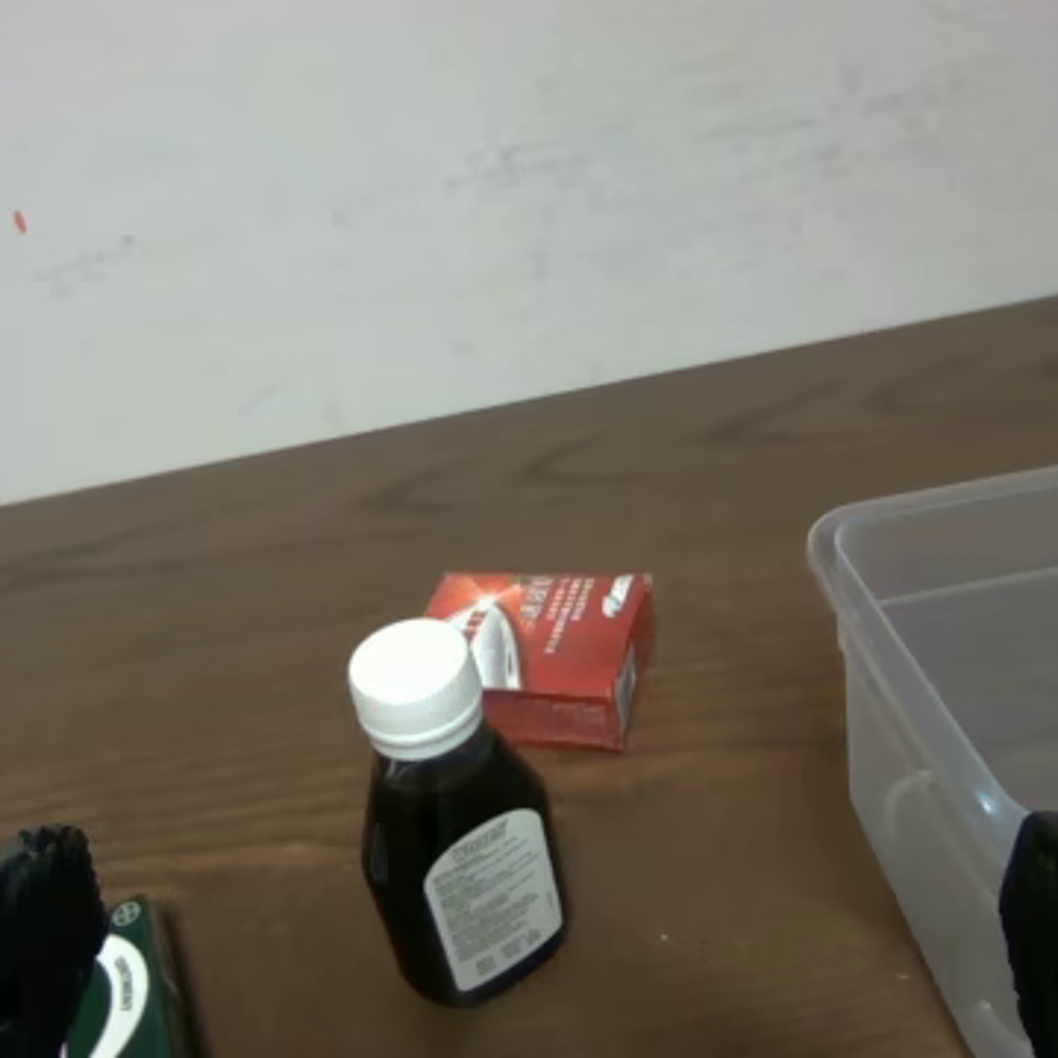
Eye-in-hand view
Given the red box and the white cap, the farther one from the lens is the red box.
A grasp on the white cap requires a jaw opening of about 2.8 cm.
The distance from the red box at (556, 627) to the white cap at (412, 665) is 13.5 cm.
